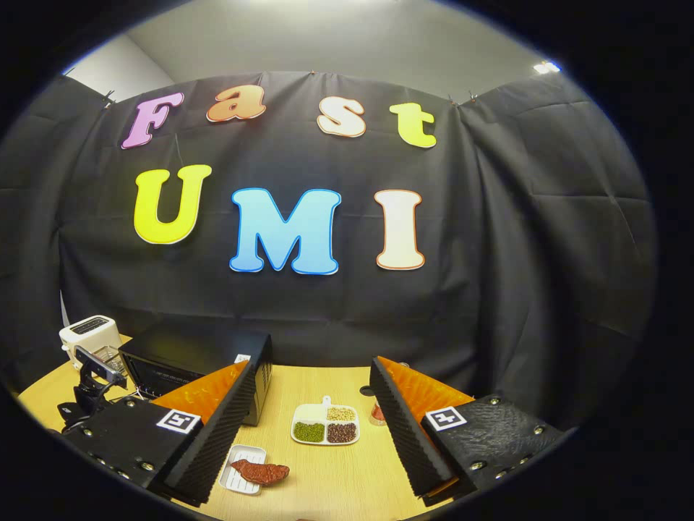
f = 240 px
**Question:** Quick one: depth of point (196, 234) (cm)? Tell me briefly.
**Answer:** Around 60.9 cm.

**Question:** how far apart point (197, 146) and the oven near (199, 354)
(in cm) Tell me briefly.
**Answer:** Looks like 74.1 cm.

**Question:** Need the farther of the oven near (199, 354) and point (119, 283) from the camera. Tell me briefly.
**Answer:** That would be point (119, 283).

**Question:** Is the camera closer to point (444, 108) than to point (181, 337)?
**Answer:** no

